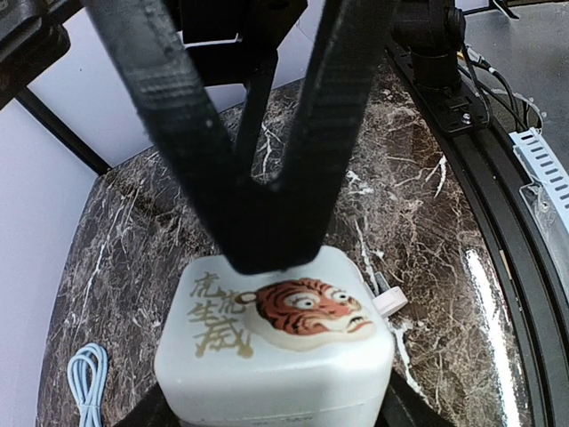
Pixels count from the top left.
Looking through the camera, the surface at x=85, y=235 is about 55.4 cm away.
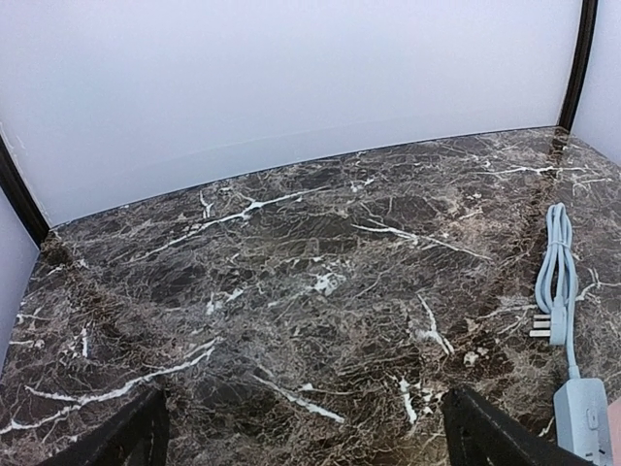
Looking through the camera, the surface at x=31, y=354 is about 27.5 cm away.
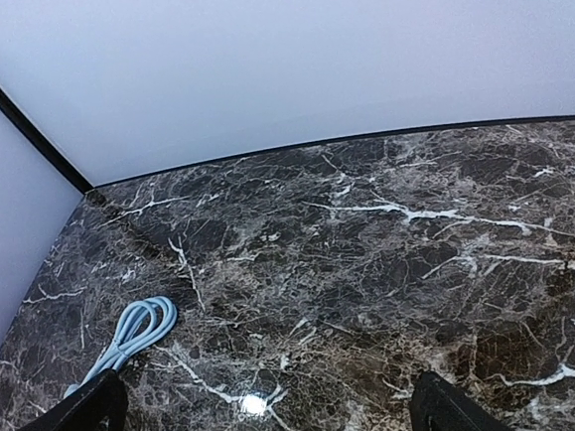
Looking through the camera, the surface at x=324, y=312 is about 33.5 cm away.
